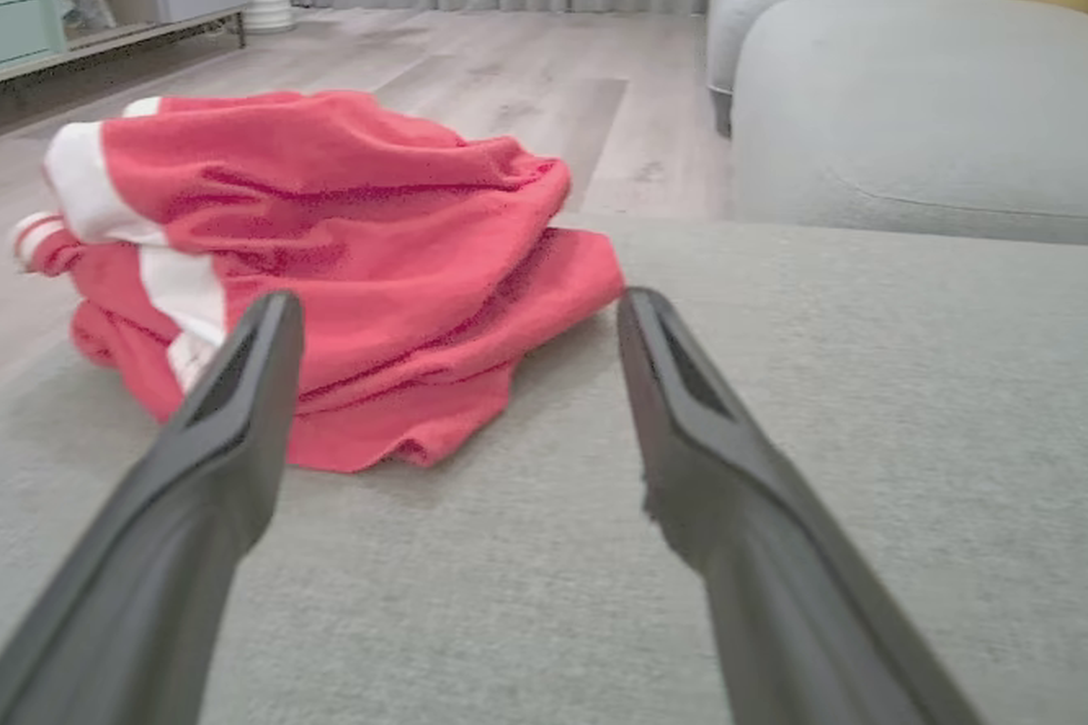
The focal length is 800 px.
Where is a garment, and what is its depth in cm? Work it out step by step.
Pixel: (325, 255)
Endpoints: (56, 198), (545, 343)
Size in pixels = √((545 − 56)² + (343 − 198)²) = 510 px
Actual size ≈ 19.6 cm
Depth = focal length × actual size / size in pixels = 800 × 19.6 / 510 = 30.7 cm
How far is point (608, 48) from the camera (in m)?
2.876
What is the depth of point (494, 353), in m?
0.287
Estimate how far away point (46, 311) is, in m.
1.174
